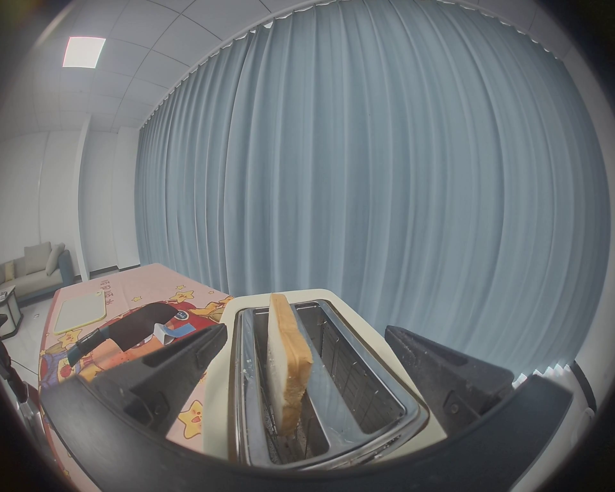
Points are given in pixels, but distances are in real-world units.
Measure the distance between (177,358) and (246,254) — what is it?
110.4cm

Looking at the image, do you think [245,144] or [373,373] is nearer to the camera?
[373,373]

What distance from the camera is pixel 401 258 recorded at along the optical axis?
0.734 meters

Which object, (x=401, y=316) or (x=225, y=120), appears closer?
(x=401, y=316)

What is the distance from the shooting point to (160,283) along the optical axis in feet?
1.658

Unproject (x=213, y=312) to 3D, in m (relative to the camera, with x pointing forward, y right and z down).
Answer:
(0.387, -0.249, 0.178)

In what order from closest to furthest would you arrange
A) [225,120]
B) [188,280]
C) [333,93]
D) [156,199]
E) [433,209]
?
[188,280] < [433,209] < [333,93] < [225,120] < [156,199]

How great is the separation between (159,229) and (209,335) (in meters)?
2.509

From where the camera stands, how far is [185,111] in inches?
48.64

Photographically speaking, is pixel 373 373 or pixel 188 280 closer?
pixel 373 373

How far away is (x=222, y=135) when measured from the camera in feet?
3.335

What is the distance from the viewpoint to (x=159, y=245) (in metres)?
1.806

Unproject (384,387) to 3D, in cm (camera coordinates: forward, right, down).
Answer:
(7.3, 4.5, 8.2)

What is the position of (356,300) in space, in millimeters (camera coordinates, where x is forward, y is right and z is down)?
(849, 260, 294)

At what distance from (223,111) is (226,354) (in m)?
1.563

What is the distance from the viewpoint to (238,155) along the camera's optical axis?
1000 millimetres

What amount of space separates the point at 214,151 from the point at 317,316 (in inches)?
55.83

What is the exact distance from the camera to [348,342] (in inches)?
4.55

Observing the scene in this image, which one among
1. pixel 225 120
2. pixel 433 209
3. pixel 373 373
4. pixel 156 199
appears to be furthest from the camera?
pixel 156 199

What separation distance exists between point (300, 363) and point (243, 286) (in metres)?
1.219

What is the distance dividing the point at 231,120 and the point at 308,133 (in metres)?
0.632

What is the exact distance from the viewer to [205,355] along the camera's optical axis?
0.229 ft

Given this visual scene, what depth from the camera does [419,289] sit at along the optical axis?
0.697 meters
